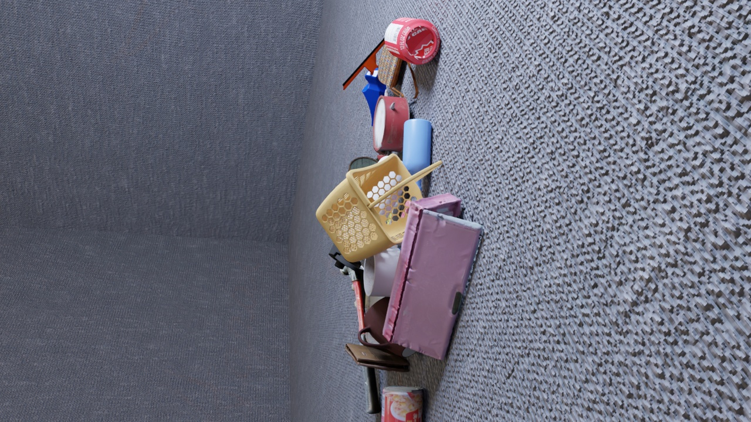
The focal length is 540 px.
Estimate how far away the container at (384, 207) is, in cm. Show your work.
Edge pixels: (396, 154), (343, 257)
Real span across the line of sight ≈ 17.9 cm
Span in the image = √((396 - 343)² + (257 - 154)²) = 116 px
Depth = focal length · real span / span in the image = 540 · 17.9 / 116 = 83.3 cm
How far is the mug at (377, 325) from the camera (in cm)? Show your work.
Edge pixels: (378, 300), (406, 357)
Real span across the line of sight ≈ 10.8 cm
Span in the image = √((406 - 378)² + (357 - 300)²) = 64 px
Depth = focal length · real span / span in the image = 540 · 10.8 / 64 = 91.1 cm
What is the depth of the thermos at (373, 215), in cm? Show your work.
Edge pixels: (318, 221), (418, 178)
Real span across the line of sight ≈ 20.1 cm
Span in the image = √((418 - 318)² + (221 - 178)²) = 109 px
Depth = focal length · real span / span in the image = 540 · 20.1 / 109 = 99.6 cm
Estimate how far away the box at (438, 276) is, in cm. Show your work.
Edge pixels: (452, 195), (410, 349)
Real span across the line of sight ≈ 23.1 cm
Span in the image = √((452 - 410)² + (349 - 195)²) = 160 px
Depth = focal length · real span / span in the image = 540 · 23.1 / 160 = 78.0 cm
